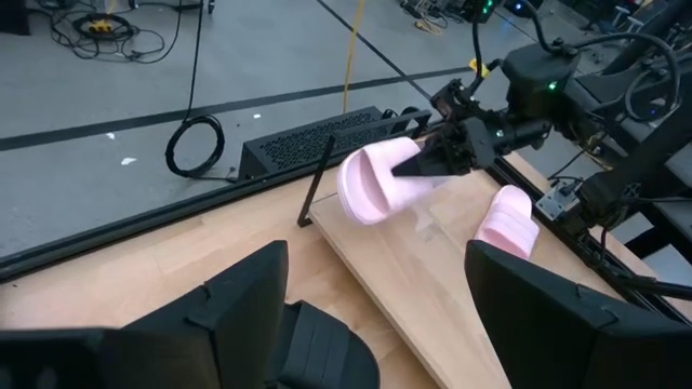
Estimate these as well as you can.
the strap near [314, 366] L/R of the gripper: Left.
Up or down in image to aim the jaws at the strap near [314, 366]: Down.
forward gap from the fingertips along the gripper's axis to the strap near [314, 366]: 185 millimetres.
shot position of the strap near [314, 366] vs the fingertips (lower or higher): Lower.
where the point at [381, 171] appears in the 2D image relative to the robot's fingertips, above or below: Above.
